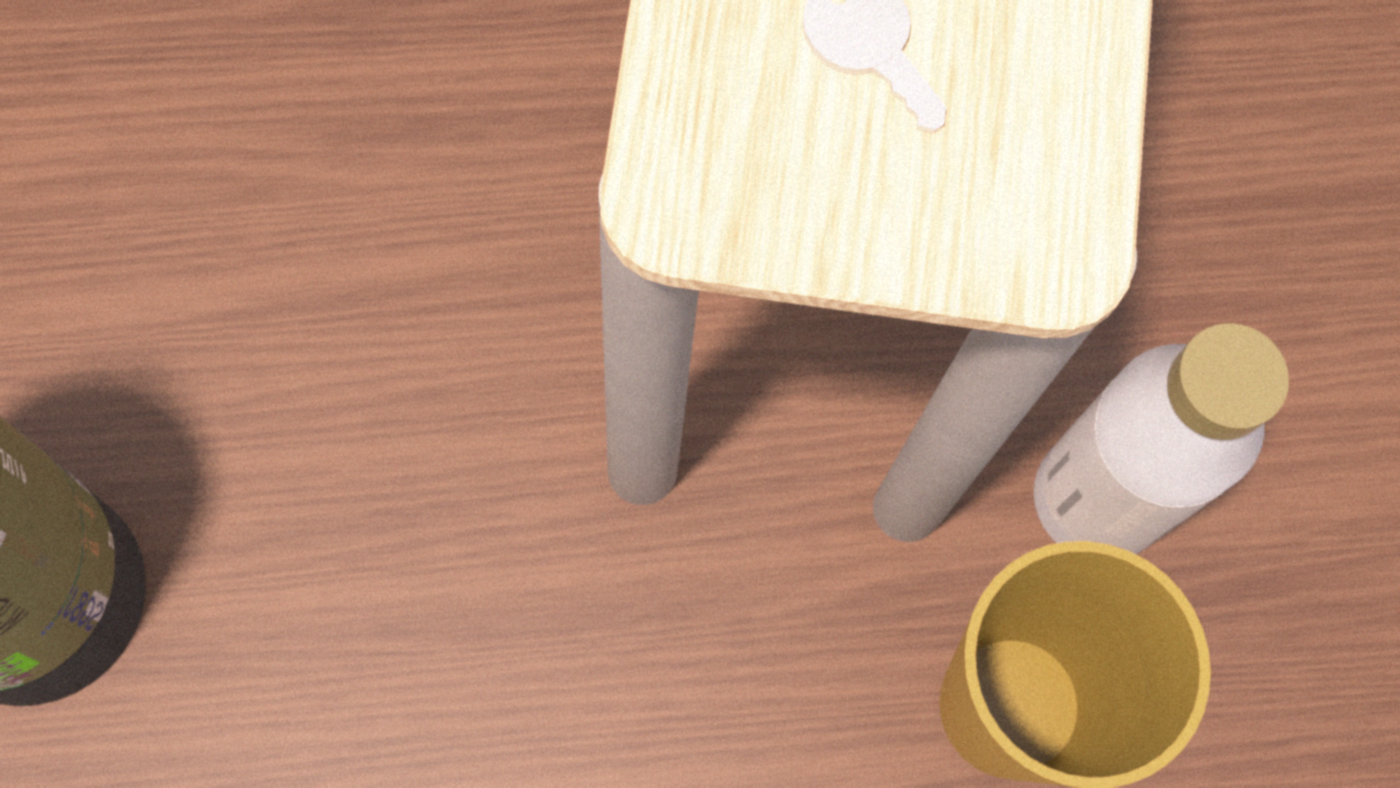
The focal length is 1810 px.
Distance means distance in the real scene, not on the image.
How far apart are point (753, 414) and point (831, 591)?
68 mm

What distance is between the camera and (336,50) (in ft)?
2.204

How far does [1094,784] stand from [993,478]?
0.154 meters

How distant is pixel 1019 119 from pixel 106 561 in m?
0.325

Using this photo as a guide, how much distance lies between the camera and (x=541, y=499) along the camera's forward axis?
24.68 inches

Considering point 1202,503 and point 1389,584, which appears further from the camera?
point 1389,584

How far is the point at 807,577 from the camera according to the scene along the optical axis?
62.3 centimetres

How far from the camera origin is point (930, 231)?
1.282 feet

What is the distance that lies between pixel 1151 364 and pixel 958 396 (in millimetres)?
81

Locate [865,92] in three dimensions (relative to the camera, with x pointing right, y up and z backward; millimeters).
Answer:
(37, 67, -400)

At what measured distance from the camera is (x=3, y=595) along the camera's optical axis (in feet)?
1.613

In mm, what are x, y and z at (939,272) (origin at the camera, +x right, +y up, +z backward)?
(51, 26, -388)

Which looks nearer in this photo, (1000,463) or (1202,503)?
(1202,503)

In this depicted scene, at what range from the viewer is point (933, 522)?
601 mm

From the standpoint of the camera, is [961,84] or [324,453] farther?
[324,453]

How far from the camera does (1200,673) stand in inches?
20.19

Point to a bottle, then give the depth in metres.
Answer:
(1162, 439), 0.518 metres

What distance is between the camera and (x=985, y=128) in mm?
398
